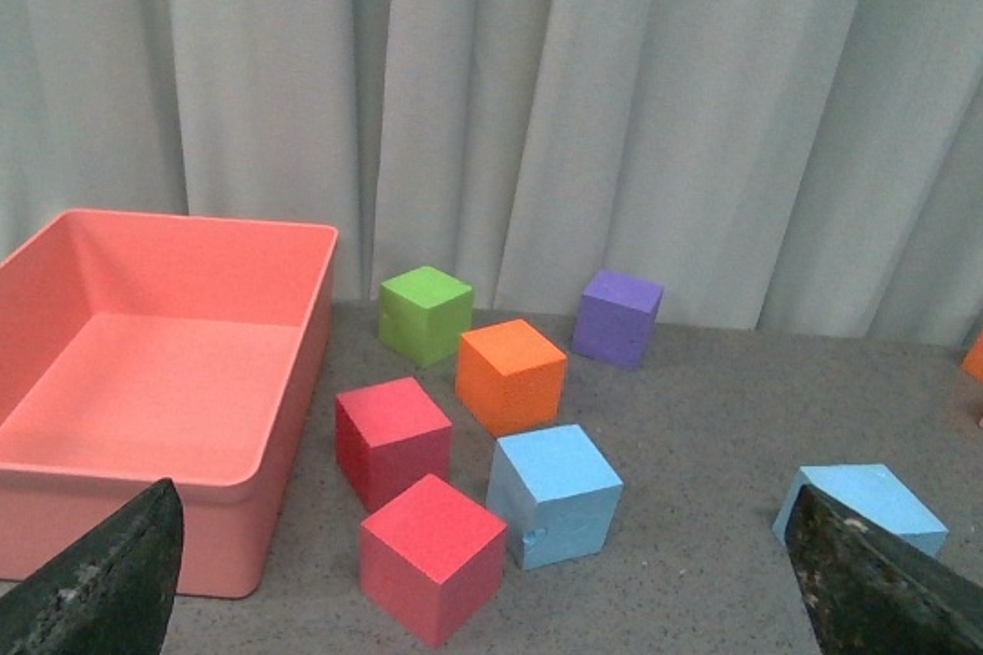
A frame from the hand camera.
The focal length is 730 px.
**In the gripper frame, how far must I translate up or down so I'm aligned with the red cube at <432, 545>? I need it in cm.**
down by 20.5cm

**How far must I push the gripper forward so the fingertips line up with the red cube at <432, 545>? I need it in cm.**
21.0cm

